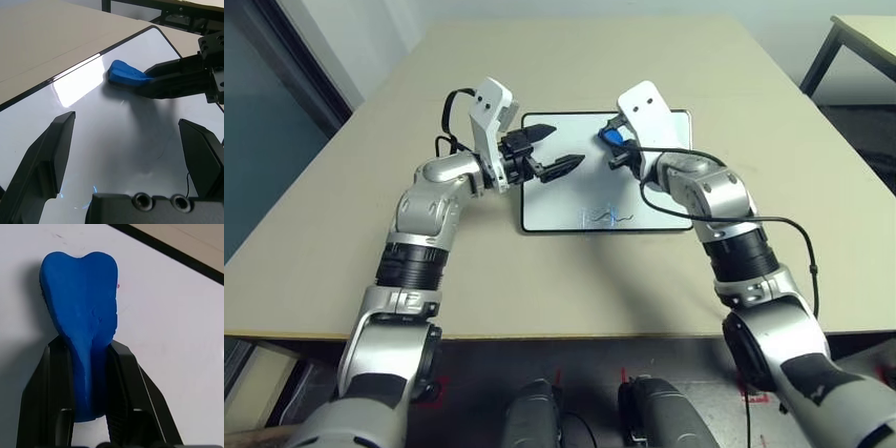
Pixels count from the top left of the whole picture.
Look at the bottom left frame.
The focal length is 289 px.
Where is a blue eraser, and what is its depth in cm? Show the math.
Position in the image: (80, 310)
Endpoints: (78, 257), (78, 422)
Span in pixels = 422 - 257 = 165 px
Actual span ≈ 7.3 cm
Distance from the camera = focal length * actual span / span in pixels = 289 * 7.3 / 165 = 12.8 cm
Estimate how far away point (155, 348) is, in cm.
16.3
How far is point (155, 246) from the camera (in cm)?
17.6
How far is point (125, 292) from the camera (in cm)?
16.8
